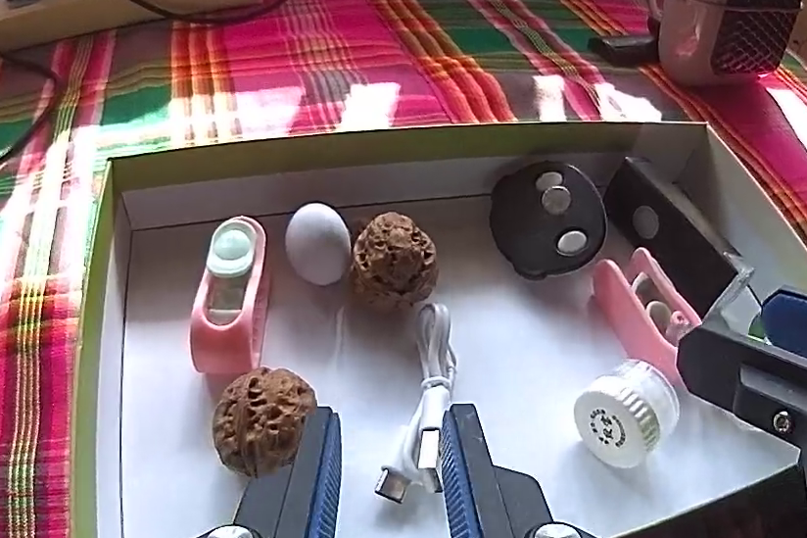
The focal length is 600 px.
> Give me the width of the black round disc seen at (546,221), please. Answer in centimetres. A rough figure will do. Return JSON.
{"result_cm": 4}
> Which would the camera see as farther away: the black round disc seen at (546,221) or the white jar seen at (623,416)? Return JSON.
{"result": "black round disc"}
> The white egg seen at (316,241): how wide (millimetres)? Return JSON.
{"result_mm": 22}
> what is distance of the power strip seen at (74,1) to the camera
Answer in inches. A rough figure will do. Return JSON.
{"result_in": 12}
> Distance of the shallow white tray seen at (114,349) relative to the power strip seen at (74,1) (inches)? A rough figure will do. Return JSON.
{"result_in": 10}
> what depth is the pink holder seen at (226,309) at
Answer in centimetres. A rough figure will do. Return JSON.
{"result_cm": 17}
